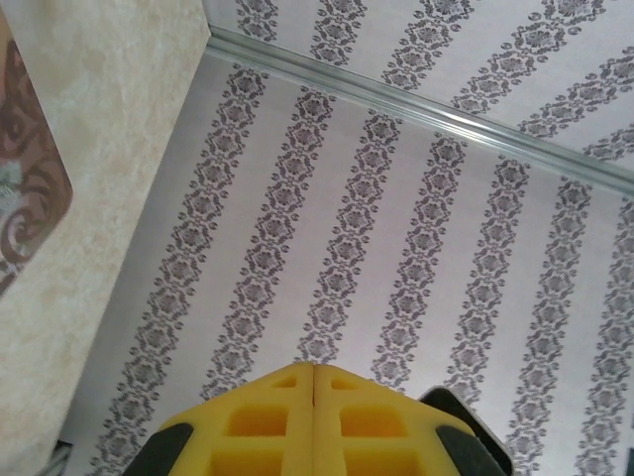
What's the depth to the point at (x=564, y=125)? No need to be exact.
~68 cm
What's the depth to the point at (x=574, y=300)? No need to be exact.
~74 cm
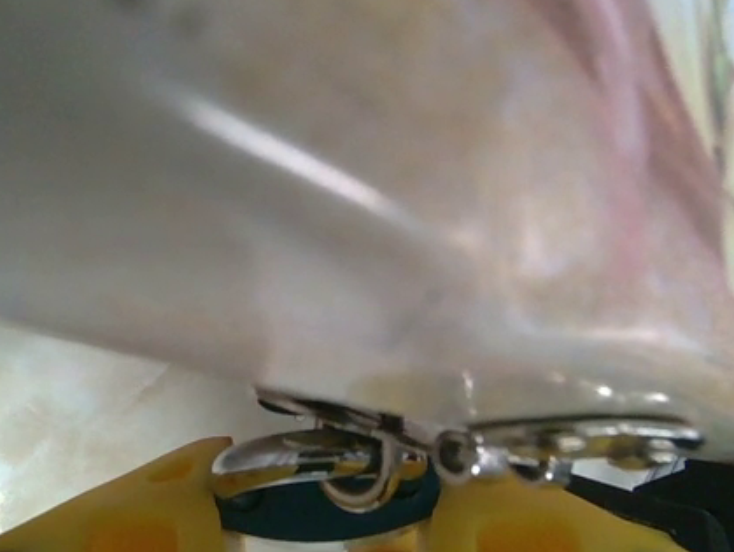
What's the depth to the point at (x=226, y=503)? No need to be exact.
~8 cm
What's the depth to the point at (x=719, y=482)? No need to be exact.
~16 cm
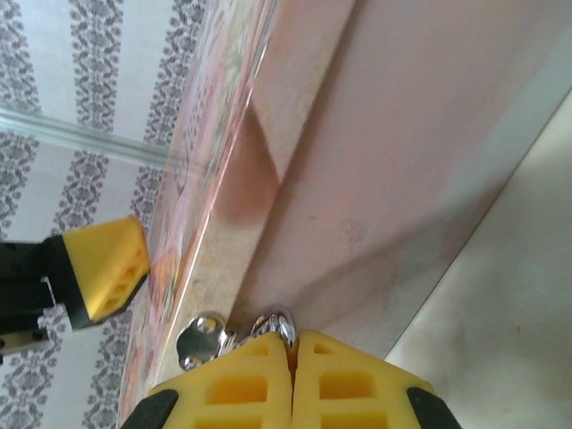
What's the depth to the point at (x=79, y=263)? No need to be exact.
~21 cm
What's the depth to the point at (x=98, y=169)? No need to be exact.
~77 cm
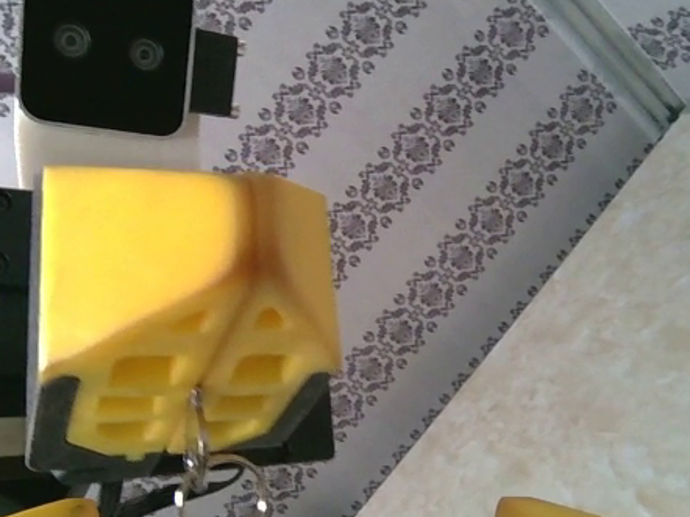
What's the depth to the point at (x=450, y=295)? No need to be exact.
~78 cm
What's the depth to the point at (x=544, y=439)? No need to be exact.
~56 cm
